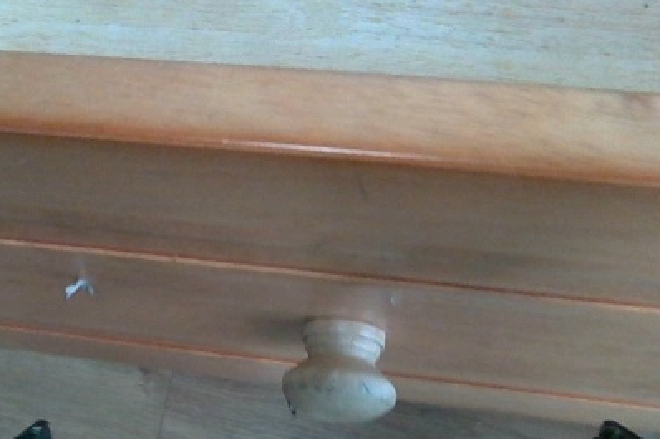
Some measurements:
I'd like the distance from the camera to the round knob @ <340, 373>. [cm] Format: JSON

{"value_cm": 13.5}

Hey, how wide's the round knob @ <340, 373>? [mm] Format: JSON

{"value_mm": 19}

